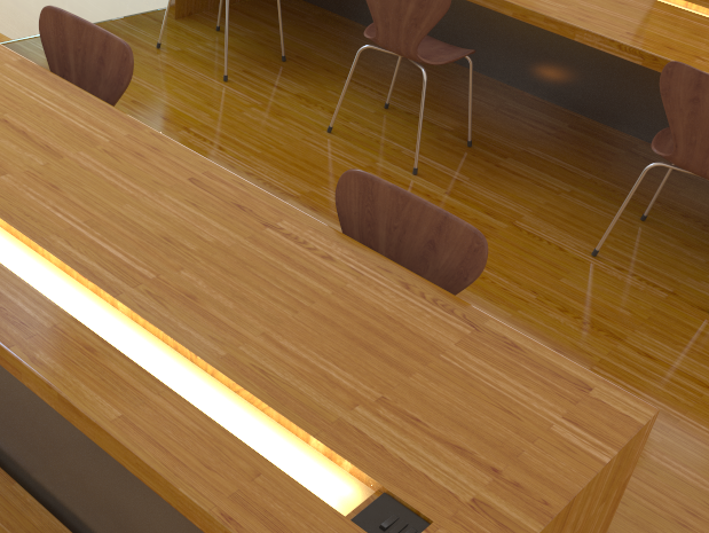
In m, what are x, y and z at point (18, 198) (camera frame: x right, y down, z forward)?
(-0.70, -0.14, 2.09)

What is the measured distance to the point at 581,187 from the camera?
383cm

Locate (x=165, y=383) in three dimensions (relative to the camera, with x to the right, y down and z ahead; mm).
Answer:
(-324, 200, 1715)

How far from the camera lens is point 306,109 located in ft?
13.3

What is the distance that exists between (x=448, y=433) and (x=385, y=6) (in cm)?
221

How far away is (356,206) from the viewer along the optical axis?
7.35ft

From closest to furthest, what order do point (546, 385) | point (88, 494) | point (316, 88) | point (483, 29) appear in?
1. point (88, 494)
2. point (546, 385)
3. point (316, 88)
4. point (483, 29)

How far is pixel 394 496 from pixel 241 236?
0.74 metres

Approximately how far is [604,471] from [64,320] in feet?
3.15

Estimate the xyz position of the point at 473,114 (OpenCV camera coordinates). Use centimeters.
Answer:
(48, -62, 424)

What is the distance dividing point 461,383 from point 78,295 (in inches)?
28.7

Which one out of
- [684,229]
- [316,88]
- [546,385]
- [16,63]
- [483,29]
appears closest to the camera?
[546,385]

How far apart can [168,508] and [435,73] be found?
3290 mm

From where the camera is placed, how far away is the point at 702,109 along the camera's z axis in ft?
9.95

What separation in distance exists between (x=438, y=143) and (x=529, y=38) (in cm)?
78

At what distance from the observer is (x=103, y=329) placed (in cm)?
181

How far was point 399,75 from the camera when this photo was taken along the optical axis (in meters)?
4.47

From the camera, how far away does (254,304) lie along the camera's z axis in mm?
1905

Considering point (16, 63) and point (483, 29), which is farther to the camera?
point (483, 29)

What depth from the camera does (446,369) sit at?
6.00 ft

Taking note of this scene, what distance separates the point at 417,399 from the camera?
1.75m

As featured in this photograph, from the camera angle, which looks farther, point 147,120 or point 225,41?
point 225,41
